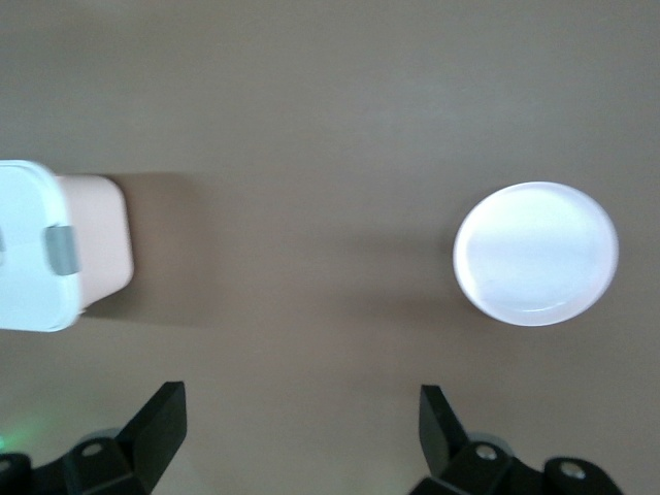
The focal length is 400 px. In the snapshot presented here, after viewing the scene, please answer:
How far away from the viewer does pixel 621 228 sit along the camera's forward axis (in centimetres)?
48.2

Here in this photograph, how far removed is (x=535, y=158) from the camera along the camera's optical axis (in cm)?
49.3

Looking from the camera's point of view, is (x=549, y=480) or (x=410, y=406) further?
(x=410, y=406)

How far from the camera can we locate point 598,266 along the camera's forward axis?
0.489 metres

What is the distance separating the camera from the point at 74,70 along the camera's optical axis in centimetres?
64.4

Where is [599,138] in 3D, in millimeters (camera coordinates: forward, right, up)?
(470, 318, 132)

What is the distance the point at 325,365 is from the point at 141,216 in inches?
15.34

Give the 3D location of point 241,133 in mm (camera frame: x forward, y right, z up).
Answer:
(588, -134, 171)

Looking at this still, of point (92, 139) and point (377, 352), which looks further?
point (92, 139)

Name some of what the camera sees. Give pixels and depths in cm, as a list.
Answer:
- pink plate [535,252]: 50.9 cm

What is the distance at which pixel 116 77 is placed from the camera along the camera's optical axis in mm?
626

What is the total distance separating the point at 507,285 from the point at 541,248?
0.063 m

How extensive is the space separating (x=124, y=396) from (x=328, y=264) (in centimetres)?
49.2

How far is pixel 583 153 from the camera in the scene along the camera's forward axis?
0.477 metres

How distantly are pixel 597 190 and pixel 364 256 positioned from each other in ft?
0.994

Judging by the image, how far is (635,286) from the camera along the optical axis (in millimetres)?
489

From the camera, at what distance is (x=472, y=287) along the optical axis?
1.750 feet
